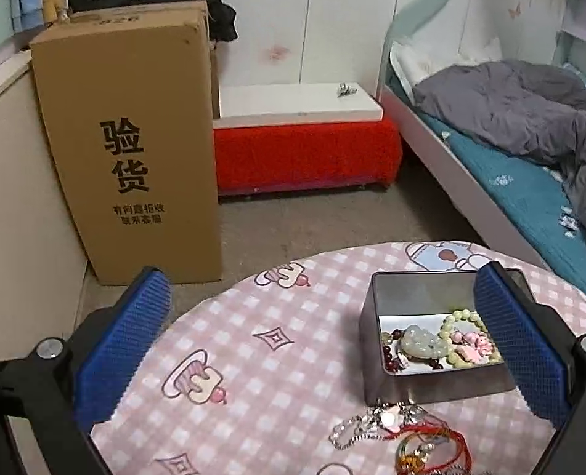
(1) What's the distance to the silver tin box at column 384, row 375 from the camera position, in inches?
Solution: 9.4in
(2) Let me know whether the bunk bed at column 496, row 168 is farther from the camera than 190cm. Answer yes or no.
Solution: no
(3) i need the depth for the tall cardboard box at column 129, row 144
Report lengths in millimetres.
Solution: 870mm
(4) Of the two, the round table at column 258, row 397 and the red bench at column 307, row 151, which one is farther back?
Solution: the red bench
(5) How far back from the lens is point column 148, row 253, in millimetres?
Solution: 1121mm
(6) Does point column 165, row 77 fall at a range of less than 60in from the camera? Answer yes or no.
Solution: yes
